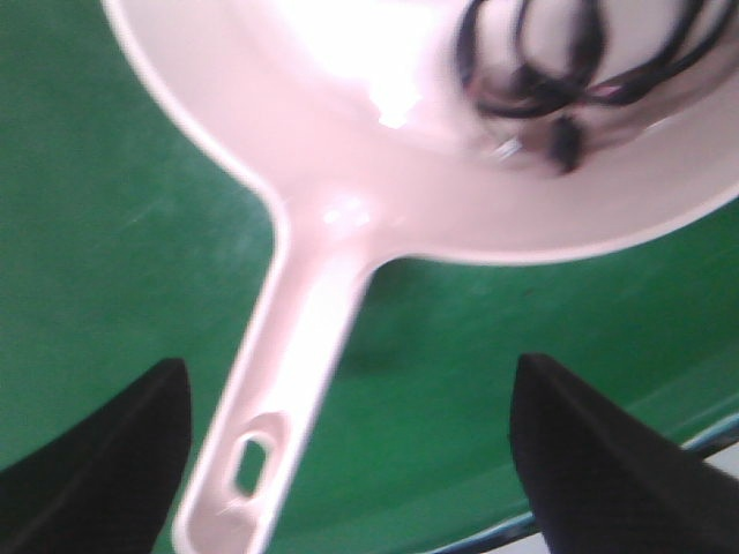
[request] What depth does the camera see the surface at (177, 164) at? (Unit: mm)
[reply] The depth is 252 millimetres.
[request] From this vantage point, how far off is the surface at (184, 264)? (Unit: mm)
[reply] 272 millimetres or so.
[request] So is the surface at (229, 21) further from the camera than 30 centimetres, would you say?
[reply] no
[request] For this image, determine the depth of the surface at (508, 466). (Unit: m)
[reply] The surface at (508, 466) sits about 0.264 metres away.
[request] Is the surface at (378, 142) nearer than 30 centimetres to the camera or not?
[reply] yes
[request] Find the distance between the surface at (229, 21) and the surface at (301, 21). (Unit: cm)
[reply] Best guess: 2.7 centimetres.
